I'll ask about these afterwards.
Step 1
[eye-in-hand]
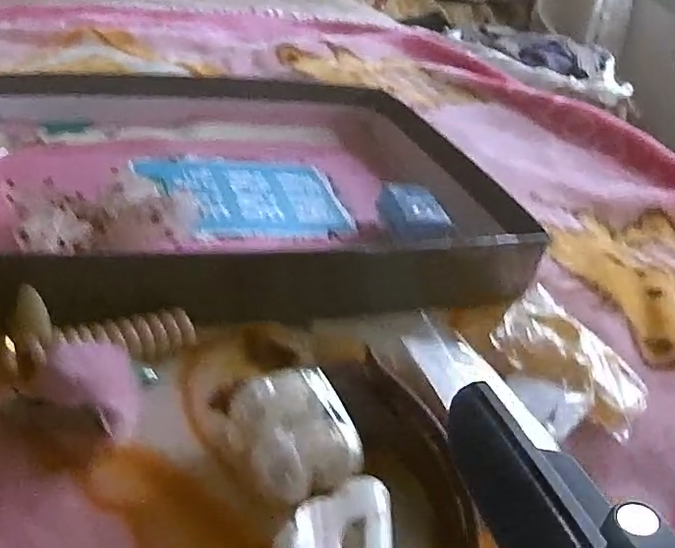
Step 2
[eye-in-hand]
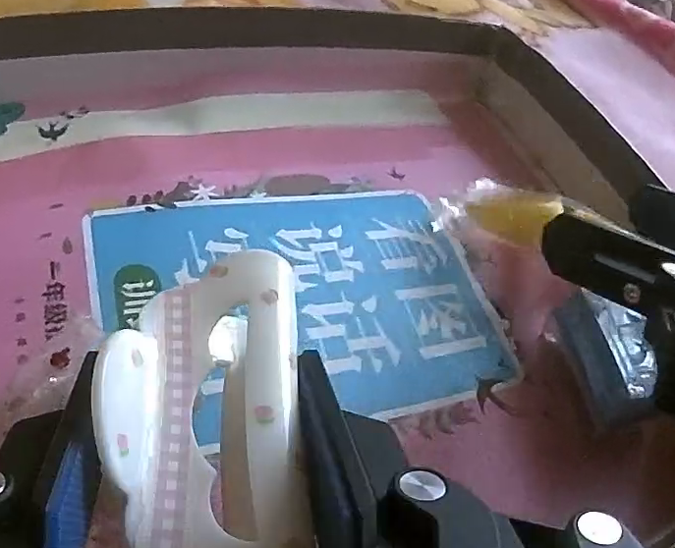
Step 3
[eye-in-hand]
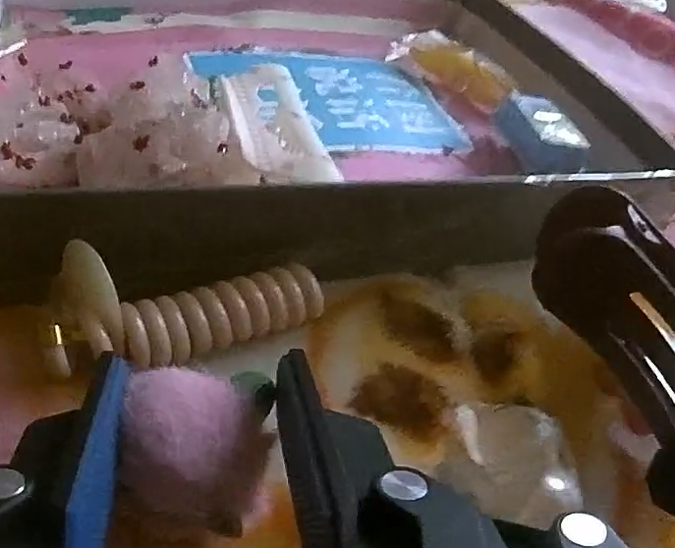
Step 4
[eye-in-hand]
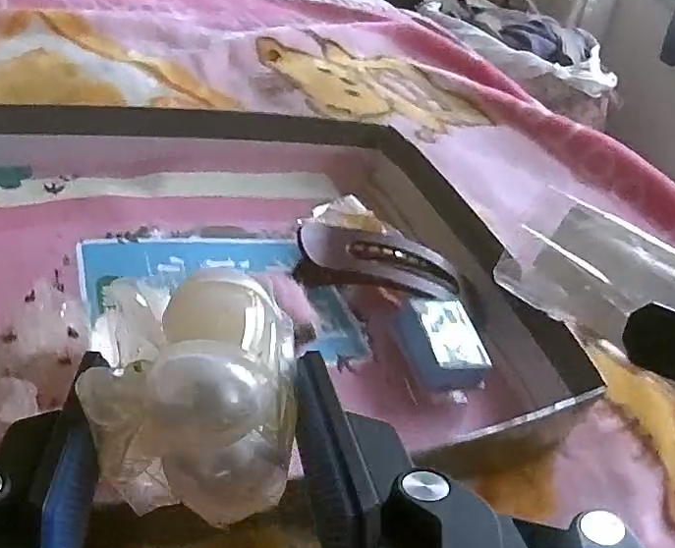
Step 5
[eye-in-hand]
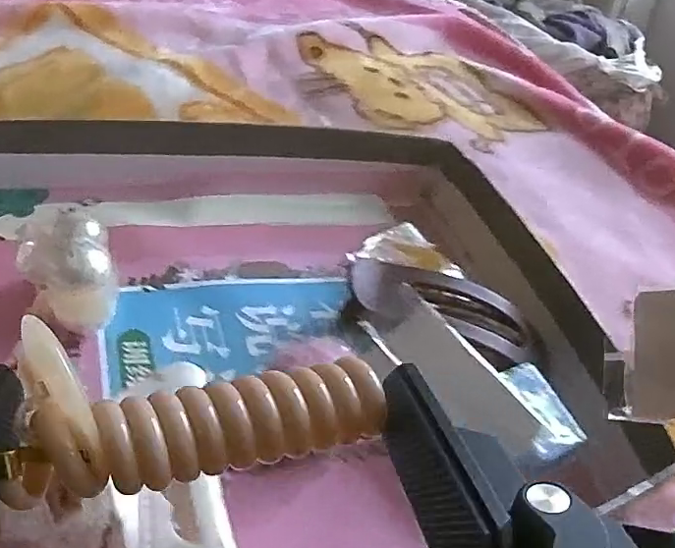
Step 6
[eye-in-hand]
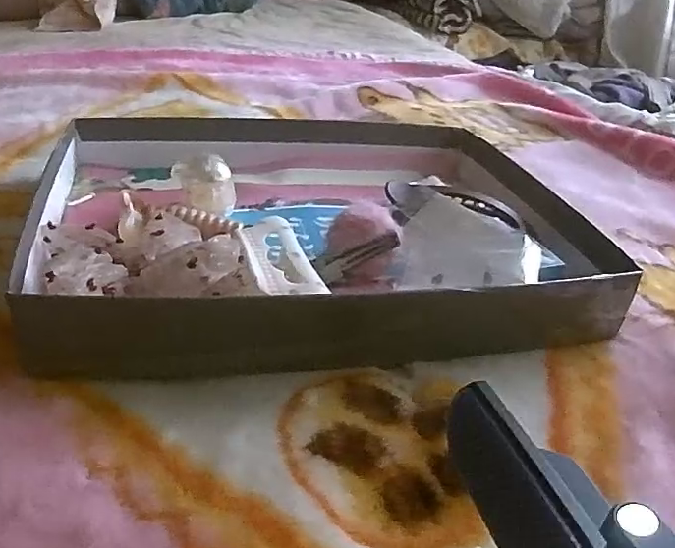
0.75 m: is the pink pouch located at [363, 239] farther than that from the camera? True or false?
False.
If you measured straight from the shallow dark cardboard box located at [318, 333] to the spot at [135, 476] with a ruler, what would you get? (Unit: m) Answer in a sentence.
It comes to 0.091 m.
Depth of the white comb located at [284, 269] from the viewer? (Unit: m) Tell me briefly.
0.270 m from the camera.
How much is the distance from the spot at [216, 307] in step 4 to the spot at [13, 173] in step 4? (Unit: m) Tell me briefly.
~0.246 m
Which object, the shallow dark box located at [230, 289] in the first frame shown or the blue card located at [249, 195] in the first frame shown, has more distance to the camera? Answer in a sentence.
The blue card is the more distant one.
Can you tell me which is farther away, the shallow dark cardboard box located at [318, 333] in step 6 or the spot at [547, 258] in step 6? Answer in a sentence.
The spot at [547, 258] in step 6 is more distant.
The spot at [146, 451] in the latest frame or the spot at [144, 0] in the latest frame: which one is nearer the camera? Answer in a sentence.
The spot at [146, 451] in the latest frame is closest.
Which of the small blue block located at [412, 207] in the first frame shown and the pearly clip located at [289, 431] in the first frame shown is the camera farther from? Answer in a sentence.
That's the small blue block.
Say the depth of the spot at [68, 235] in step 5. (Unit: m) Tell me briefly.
Close to 0.206 m.
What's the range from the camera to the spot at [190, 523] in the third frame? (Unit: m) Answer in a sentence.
It's about 0.111 m away.
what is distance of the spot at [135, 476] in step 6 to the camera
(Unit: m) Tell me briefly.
Maybe 0.188 m.
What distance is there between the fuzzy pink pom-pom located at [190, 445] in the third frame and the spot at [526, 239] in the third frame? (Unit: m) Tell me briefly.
Straight line: 0.149 m.
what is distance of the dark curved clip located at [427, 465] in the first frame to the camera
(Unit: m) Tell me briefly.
Looks like 0.204 m.
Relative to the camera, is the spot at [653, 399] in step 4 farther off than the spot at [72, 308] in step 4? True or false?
True.
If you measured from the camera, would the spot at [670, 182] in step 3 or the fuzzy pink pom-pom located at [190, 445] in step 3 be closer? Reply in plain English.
The fuzzy pink pom-pom located at [190, 445] in step 3, it seems.
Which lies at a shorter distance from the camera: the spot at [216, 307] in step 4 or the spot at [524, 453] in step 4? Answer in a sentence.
That's the spot at [216, 307] in step 4.
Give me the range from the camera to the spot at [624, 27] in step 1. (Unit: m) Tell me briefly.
Roughly 1.735 m from the viewpoint.
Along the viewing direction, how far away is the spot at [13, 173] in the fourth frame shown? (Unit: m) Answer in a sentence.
The spot at [13, 173] in the fourth frame shown sits about 0.289 m away.
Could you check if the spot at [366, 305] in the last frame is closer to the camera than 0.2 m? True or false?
False.
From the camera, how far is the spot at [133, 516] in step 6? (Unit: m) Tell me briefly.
Roughly 0.174 m.
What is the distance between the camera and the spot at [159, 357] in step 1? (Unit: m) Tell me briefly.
Around 0.228 m.
